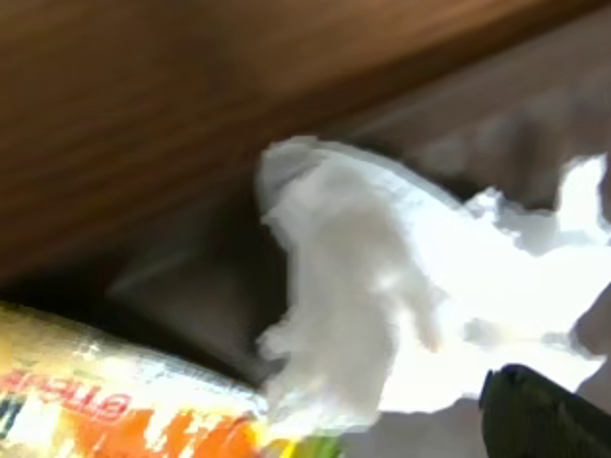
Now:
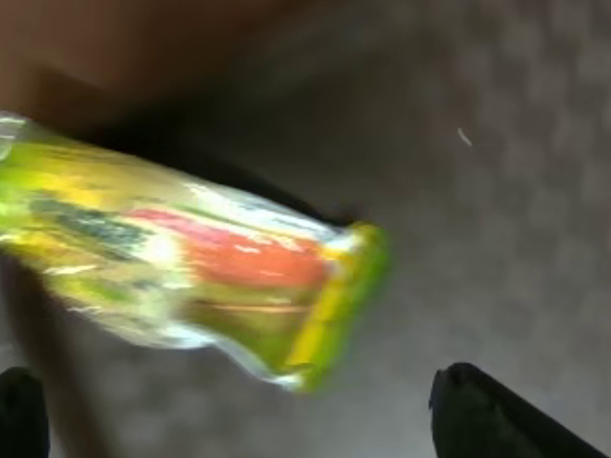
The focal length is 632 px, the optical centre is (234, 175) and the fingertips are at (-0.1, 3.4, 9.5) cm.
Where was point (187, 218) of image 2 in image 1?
[74, 387]
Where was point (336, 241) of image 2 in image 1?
[274, 420]
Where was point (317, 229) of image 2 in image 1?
[250, 401]
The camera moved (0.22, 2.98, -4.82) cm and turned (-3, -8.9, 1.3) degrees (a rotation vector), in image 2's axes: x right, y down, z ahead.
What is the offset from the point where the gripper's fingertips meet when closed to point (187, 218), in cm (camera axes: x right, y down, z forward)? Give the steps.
Same point in image 1: (74, 387)
Lens distortion: small
Corrected for the turn = (74, 387) rotated by (3, 8.9, -1.3) degrees = (181, 348)
Shift in y = 348 - 218 = 130 px
Pixels from centre = 348 - 175 = 173 px
Depth = (focal length · move down - pixels from centre · move ahead) / shift = (632 · 2.98 - 173 · (-4.82)) / 130 = (1883.36 - (-833.86)) / 130 = 2717.22 / 130 = 20.9 cm
Right of the camera = (x - centre x) · depth / focal length = (187 - 234) · 20.9 / 632 = -1.6 cm
Down from the camera = (y - centre y) · depth / focal length = (218 - 175) · 20.9 / 632 = 1.4 cm
From the fingertips = (right, down, depth) - fingertips = (-1.6, 1.4, 20.9) - (-0.1, 3.4, 9.5) = (-1.5, -2.0, 11.4) cm
Between the fingers? no
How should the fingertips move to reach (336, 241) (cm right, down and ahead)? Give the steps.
Same point in image 1: (274, 420)
Lens distortion: small
Corrected for the turn = (274, 420) rotated by (3, 8.9, -1.3) degrees = (378, 386)
Shift in y = 386 - 241 = 145 px
Pixels from centre = 386 - 175 = 211 px
Depth = (focal length · move down - pixels from centre · move ahead) / shift = (632 · 2.98 - 211 · (-4.82)) / 145 = (1883.36 - (-1017.02)) / 145 = 2900.38 / 145 = 20.0 cm
Right of the camera = (x - centre x) · depth / focal length = (336 - 234) · 20.0 / 632 = 3.2 cm
Down from the camera = (y - centre y) · depth / focal length = (241 - 175) · 20.0 / 632 = 2.1 cm
From the fingertips = (right, down, depth) - fingertips = (3.2, 2.1, 20.0) - (-0.1, 3.4, 9.5) = (3.3, -1.3, 10.5) cm
Between the fingers? no
